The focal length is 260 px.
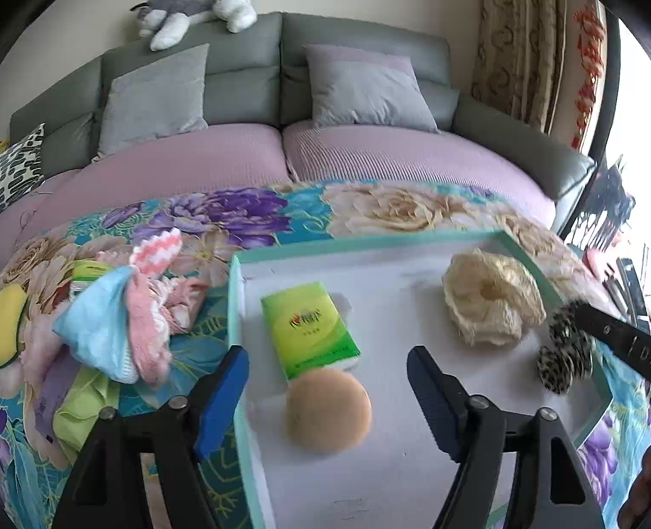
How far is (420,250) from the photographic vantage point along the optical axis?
24.2 cm

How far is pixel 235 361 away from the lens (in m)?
0.095

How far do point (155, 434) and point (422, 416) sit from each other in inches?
5.90

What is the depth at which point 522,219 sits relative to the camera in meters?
0.345

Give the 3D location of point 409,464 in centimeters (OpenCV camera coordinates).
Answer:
(5.0, 11.7, 11.7)

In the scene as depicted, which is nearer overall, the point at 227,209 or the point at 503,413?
the point at 503,413

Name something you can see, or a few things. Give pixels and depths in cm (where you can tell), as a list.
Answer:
- scrunchie (562, 354)
- plush dog (198, 8)
- round tan sponge (327, 415): 11.5 cm
- green tissue pack (309, 324): 16.1 cm
- yellow sponge (3, 324)
- sofa (284, 157)

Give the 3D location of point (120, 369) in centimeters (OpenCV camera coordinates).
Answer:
(-12.2, 6.0, 11.1)

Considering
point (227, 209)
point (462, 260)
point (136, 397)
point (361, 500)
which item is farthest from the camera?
point (227, 209)

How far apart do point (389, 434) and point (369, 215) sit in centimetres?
23.9

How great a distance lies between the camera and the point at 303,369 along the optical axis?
0.459 feet

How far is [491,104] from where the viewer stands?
3.558 ft

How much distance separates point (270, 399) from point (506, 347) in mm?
190

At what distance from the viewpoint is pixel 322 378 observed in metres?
0.122

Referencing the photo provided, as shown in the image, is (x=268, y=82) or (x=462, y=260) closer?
(x=462, y=260)

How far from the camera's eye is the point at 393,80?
68.0cm

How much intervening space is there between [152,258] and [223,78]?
0.846 meters

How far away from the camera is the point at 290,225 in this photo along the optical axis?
28.4 centimetres
